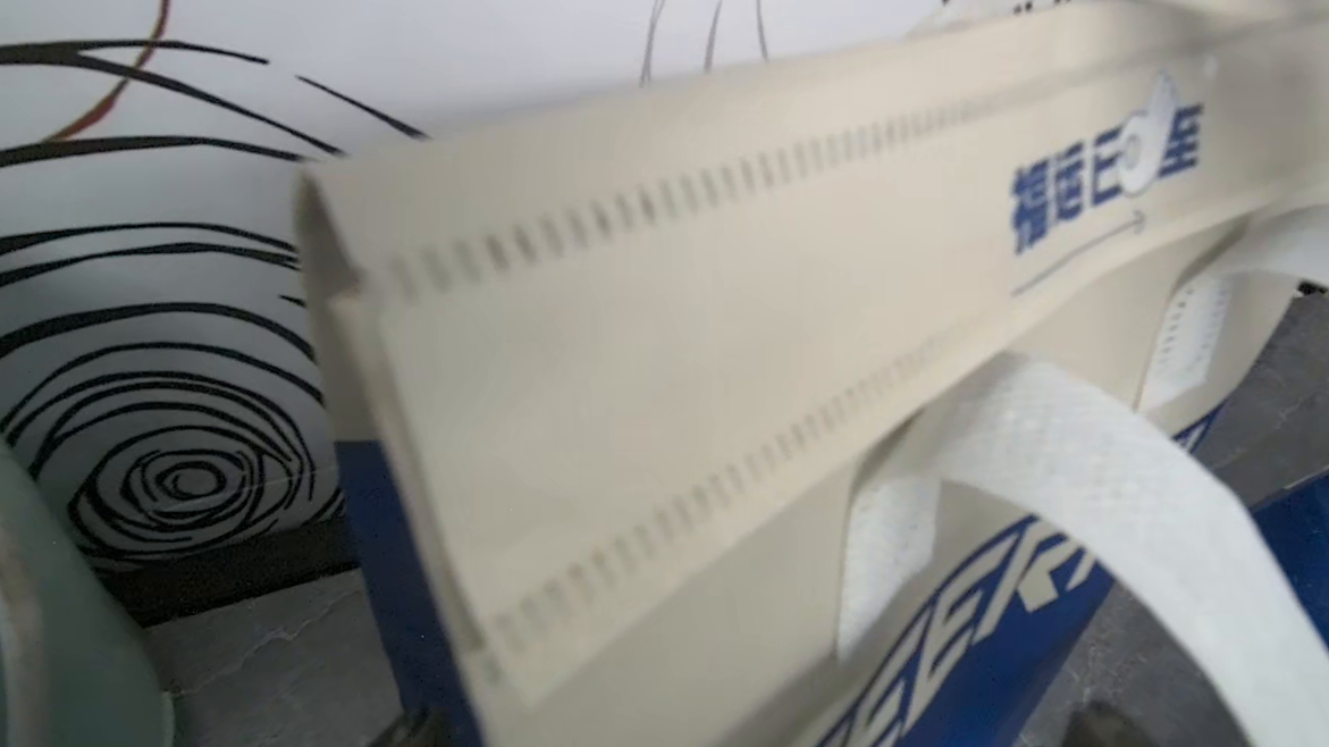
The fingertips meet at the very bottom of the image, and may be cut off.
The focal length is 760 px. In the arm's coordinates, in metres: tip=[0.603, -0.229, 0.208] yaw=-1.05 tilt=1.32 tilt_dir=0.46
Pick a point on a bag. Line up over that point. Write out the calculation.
Bag: at (704, 318)
Where the gripper would land: (753, 735)
Offset right in the picture ≈ -0.016 m
Offset up in the picture ≈ 0.010 m
Picture right, in the arm's axes = (cos(yaw), sin(yaw)) = (cos(-1.05), sin(-1.05)) = (0.498, -0.867)
Picture up, in the arm's axes = (-sin(yaw), cos(yaw)) = (0.867, 0.498)
Move = offset right · picture right + offset up · picture up = -0.016 · (0.498, -0.867) + 0.010 · (0.867, 0.498) = (0.001, 0.019) m
Goal = tip + move = (0.603, -0.229) + (0.001, 0.019) = (0.604, -0.210) m
Length of the move = √(0.001² + 0.019²) = 0.019 m
Already lined up (within 0.02 m)? 0.019 < 0.02, so yes
